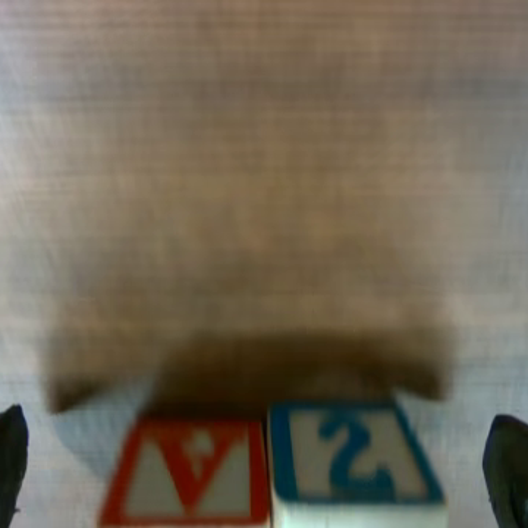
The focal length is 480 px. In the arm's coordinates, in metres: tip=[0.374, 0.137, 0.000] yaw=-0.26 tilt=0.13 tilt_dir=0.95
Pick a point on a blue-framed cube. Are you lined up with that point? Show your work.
Blue-framed cube: pixel (354, 477)
Spot straight below the gripper: (255, 437)
Offset right in the picture: about 0.016 m
Offset up in the picture: about 0.003 m
Picture right, in the arm's axes = (cos(yaw), sin(yaw)) = (cos(-0.26), sin(-0.26)) = (0.966, -0.257)
Picture up, in the arm's axes = (-sin(yaw), cos(yaw)) = (0.257, 0.966)
Move = offset right * picture right + offset up * picture up = 0.016 * (0.966, -0.257) + 0.003 * (0.257, 0.966) = (0.016, -0.001) m
Target = tip + move = (0.374, 0.137) + (0.016, -0.001) = (0.390, 0.136) m
Distance to move = sqrt(0.016^2 + (-0.001)^2) = 0.016 m
Lined up (within 0.02 m)? 0.016 < 0.02, so yes
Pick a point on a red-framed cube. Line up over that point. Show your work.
Red-framed cube: pixel (191, 475)
Spot straight below the gripper: (255, 437)
Offset right in the picture: about -0.012 m
Offset up in the picture: about -0.001 m
Picture right, in the arm's axes = (cos(yaw), sin(yaw)) = (cos(-0.26), sin(-0.26)) = (0.966, -0.257)
Picture up, in the arm's axes = (-sin(yaw), cos(yaw)) = (0.257, 0.966)
Move = offset right * picture right + offset up * picture up = -0.012 * (0.966, -0.257) + (-0.001) * (0.257, 0.966) = (-0.012, 0.002) m
Target = tip + move = (0.374, 0.137) + (-0.012, 0.002) = (0.362, 0.139) m
Distance to move = sqrt((-0.012)^2 + 0.002^2) = 0.012 m
Lined up already (within 0.02 m)? 0.012 < 0.02, so yes
